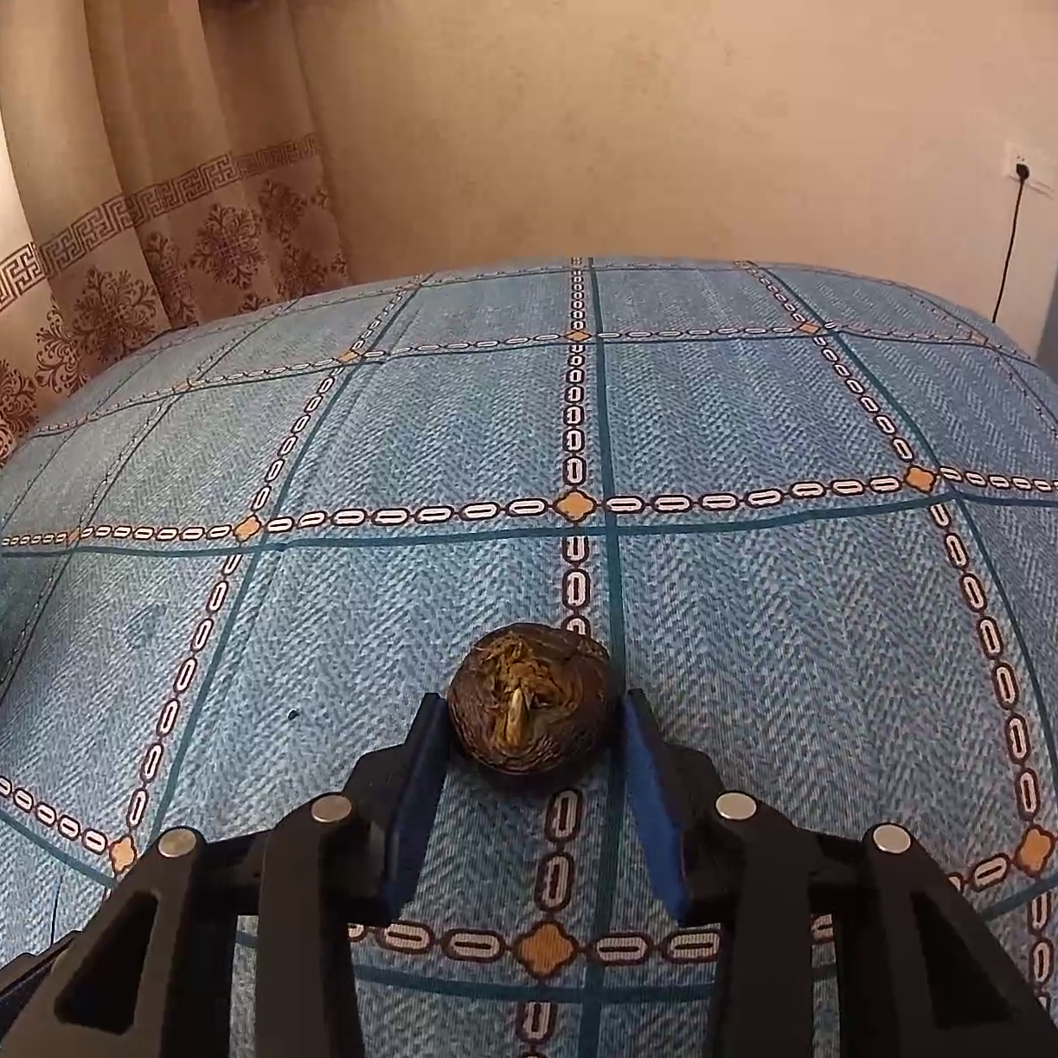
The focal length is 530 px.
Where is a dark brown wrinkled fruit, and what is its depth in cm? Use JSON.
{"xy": [530, 693], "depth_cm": 10.9}
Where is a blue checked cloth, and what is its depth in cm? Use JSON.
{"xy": [872, 572], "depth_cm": 14.0}
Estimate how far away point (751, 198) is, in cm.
77.8
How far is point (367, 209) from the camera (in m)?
0.872
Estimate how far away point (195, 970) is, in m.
0.044
